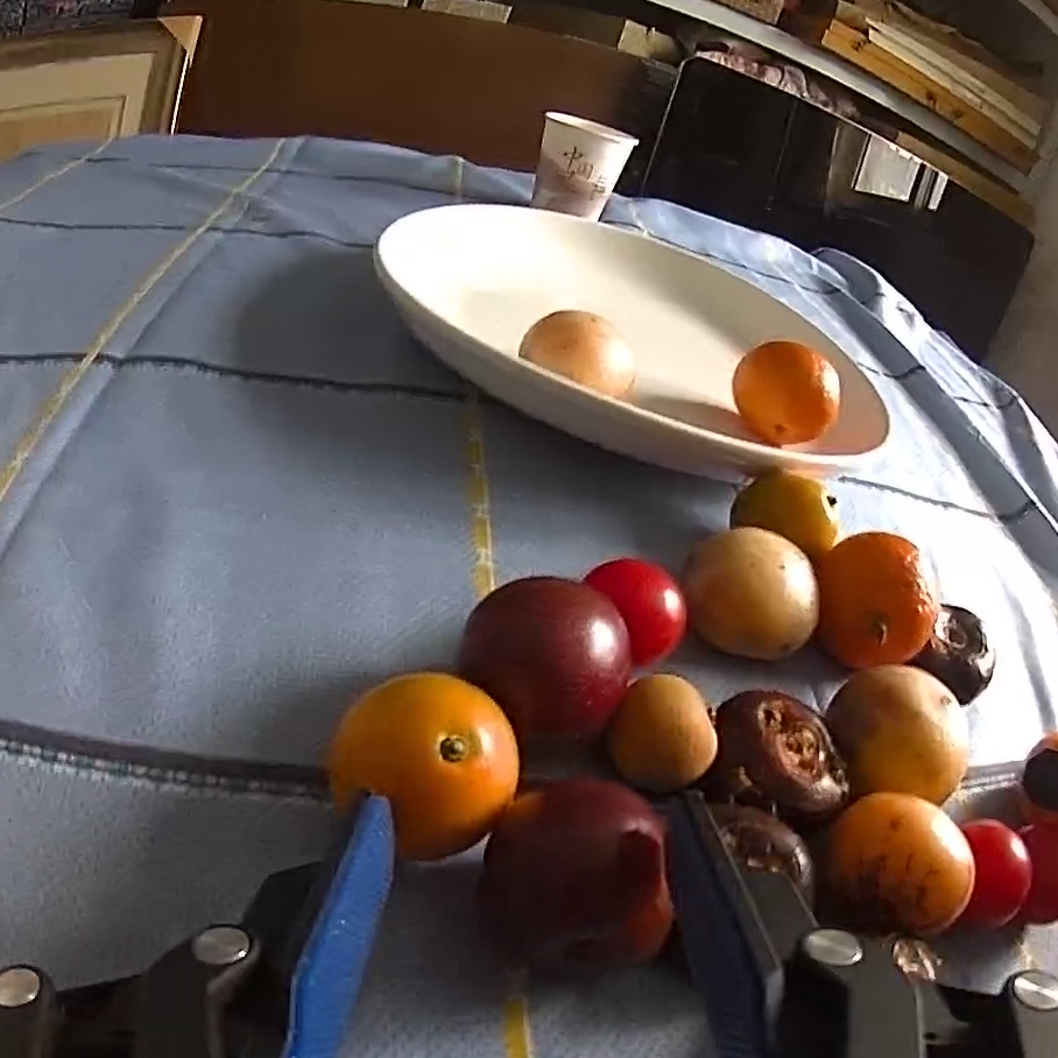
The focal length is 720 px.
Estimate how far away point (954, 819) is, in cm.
19.7
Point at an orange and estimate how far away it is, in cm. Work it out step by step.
Pixel: (425, 742)
Edges: (353, 702), (496, 819)
Size in the image = √((496 − 353)² + (819 − 702)²) = 185 px
Physical size ≈ 3.5 cm
Distance = focal length × physical size ÷ size in the image = 720 × 3.5 ÷ 185 = 13.6 cm
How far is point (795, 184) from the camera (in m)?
1.12
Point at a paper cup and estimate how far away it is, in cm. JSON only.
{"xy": [582, 154], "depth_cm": 43.5}
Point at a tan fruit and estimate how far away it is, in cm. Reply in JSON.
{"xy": [898, 727], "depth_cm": 17.2}
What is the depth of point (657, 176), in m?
1.10
